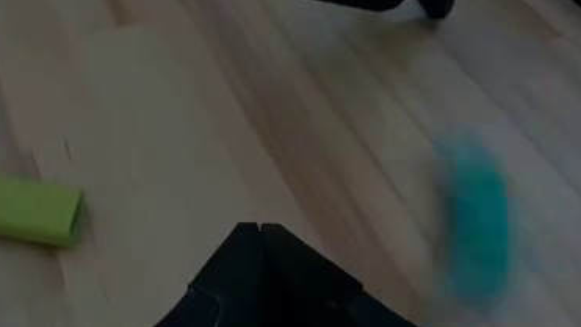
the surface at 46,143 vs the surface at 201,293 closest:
The surface at 201,293
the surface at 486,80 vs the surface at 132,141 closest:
The surface at 132,141
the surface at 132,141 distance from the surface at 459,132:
0.18 metres
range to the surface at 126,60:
0.27 metres
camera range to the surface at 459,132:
0.29 metres
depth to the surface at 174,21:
0.29 metres
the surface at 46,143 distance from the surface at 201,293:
0.19 metres
